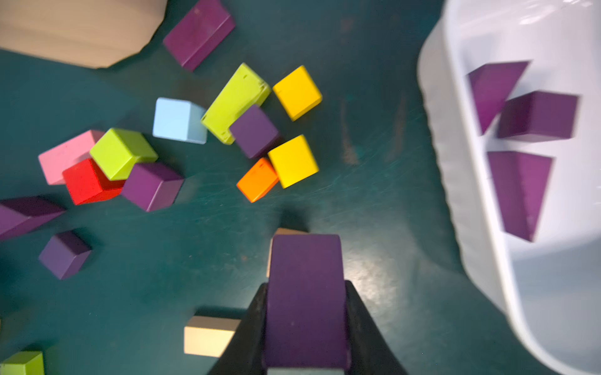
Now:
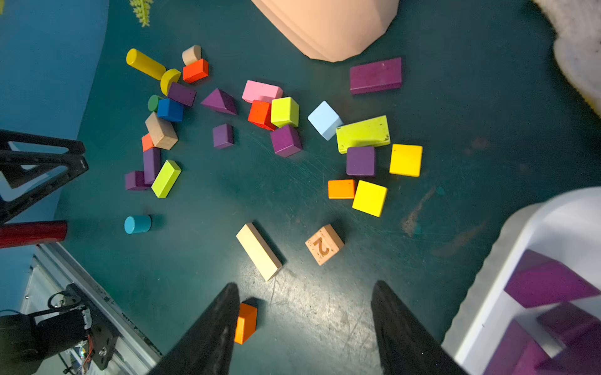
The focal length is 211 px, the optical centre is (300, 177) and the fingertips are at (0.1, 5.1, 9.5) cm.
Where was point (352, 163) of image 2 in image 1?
[247, 141]
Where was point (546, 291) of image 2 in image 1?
[489, 105]
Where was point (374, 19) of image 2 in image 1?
out of view
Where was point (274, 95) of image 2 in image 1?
[92, 145]
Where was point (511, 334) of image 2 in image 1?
[496, 165]
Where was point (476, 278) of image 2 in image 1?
[437, 146]
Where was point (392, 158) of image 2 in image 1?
[284, 101]
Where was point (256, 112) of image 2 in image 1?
[80, 185]
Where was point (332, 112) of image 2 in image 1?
[179, 103]
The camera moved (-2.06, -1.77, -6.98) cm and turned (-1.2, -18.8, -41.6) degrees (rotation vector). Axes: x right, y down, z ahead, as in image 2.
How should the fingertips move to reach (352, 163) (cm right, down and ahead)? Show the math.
In image 1: (247, 141)
Lens distortion: small
With the camera's turn undone = (247, 141) rotated by (1.2, 18.8, 41.6) degrees = (350, 135)
Disparity in y = 135 - 163 = -28 px
Pixels from centre = 135 - 177 = -42 px
Depth = (focal length * move down - pixels from centre * move ahead) / disparity = (211 * (-1.77) - (-42) * (-6.98)) / (-28) = (-373.47 - 293.16) / (-28) = -666.63 / (-28) = 23.8 cm
Right of the camera ~ 5.9 cm
Down from the camera ~ -1.4 cm
From the fingertips = (right, down, depth) - fingertips = (5.9, -1.4, 23.8) - (0.1, 5.1, 9.5) = (5.8, -6.5, 14.3) cm
Between the fingers? no
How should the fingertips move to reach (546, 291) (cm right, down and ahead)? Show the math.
In image 1: (489, 105)
Lens distortion: small
With the camera's turn undone = (489, 105) rotated by (1.2, 18.8, 41.6) degrees = (675, 316)
Disparity in x = 675 - 546 = 129 px
Pixels from centre = 675 - 300 = 375 px
Depth = (focal length * move right - pixels from centre * move ahead) / disparity = (211 * (-2.06) - 375 * (-6.98)) / 129 = (-434.66 - (-2617.5)) / 129 = 2182.84 / 129 = 16.9 cm
Right of the camera ~ 19.7 cm
Down from the camera ~ 8.7 cm
From the fingertips = (right, down, depth) - fingertips = (19.7, 8.7, 16.9) - (0.1, 5.1, 9.5) = (19.6, 3.6, 7.4) cm
Between the fingers? no
